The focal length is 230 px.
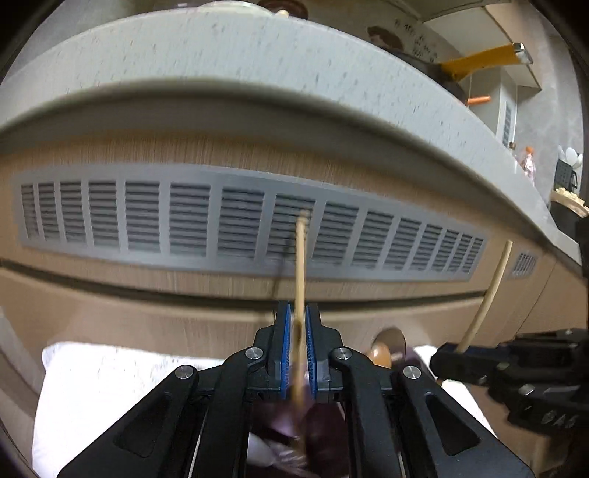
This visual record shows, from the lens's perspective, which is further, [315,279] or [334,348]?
[315,279]

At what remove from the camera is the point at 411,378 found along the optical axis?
0.196ft

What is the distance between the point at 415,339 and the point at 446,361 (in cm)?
23.4

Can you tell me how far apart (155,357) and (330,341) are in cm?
21.5

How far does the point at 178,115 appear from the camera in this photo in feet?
0.374

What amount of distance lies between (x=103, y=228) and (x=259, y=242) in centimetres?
13.0

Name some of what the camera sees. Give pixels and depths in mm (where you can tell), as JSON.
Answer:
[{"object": "counter", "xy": [258, 66], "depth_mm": 92}, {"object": "white towel", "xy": [103, 386]}, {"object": "dark purple utensil holder", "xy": [324, 434]}, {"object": "brown wooden spoon", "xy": [381, 355]}, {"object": "thin wooden chopstick", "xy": [301, 265]}, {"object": "grey vent", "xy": [221, 221], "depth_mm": 153}]

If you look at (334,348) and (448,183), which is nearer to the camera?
(334,348)

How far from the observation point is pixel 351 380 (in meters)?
0.064

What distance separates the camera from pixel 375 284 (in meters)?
0.216

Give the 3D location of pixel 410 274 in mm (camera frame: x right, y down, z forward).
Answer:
(126, 29, 223)

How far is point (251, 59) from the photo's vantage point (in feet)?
0.291

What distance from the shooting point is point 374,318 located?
247mm

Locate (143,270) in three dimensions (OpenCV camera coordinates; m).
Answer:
(-0.124, 0.018, 0.154)

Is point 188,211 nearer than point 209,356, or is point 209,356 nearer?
point 188,211

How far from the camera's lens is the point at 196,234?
0.501 feet

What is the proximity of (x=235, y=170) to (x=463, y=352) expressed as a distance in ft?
0.596

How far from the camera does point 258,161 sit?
0.141m
